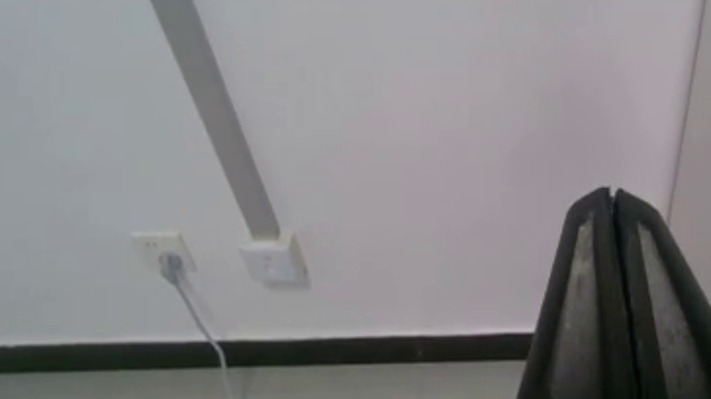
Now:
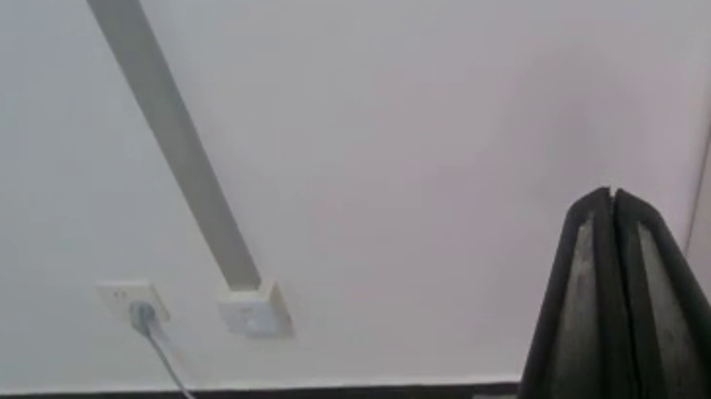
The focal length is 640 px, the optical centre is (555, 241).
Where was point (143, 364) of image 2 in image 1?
[172, 315]
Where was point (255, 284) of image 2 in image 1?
[275, 234]
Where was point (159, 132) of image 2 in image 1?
[194, 86]
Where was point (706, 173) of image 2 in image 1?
[686, 124]
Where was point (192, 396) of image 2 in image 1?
[219, 346]
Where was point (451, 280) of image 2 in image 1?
[456, 230]
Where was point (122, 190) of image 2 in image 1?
[158, 144]
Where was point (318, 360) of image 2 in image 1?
[332, 311]
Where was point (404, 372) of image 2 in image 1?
[412, 322]
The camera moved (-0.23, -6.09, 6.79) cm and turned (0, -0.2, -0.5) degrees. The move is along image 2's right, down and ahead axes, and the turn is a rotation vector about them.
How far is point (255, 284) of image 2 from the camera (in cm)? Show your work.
Same point in image 1: (275, 234)
Lens distortion: small
With the camera's turn undone = (275, 234) rotated by (0, 0.2, 0.5) degrees = (278, 232)
Disparity in y = 232 − 284 = -52 px
Pixels from centre = 232 − 241 = -9 px
Depth = (focal length × move down − pixels from centre × move ahead) ÷ disparity = (640 × (-6.09) − (-9) × 6.79) ÷ (-52) = (-3897.6 − (-61.11)) ÷ (-52) = -3836.49 ÷ (-52) = 73.8 cm
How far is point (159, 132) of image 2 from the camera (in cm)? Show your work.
Same point in image 1: (194, 86)
Lens distortion: small
With the camera's turn undone = (194, 86) rotated by (0, 0.2, 0.5) degrees = (198, 83)
Disparity in y = 83 − 132 = -49 px
Pixels from centre = 83 − 241 = -158 px
Depth = (focal length × move down − pixels from centre × move ahead) ÷ disparity = (640 × (-6.09) − (-158) × 6.79) ÷ (-49) = (-3897.6 − (-1072.82)) ÷ (-49) = -2824.78 ÷ (-49) = 57.6 cm
